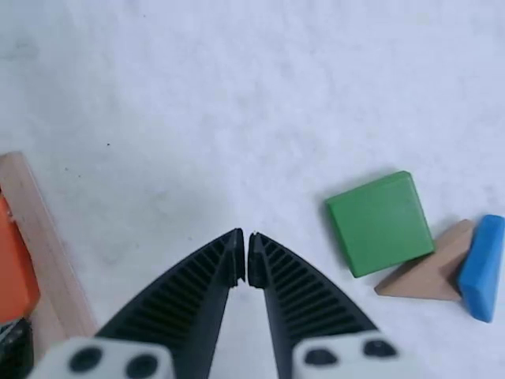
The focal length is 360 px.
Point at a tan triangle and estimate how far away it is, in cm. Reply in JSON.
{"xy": [430, 272], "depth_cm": 16.0}
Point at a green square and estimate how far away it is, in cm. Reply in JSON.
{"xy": [379, 223], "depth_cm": 15.4}
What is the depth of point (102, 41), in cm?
15.7
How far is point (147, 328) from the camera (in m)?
0.087
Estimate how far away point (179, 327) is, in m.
0.088
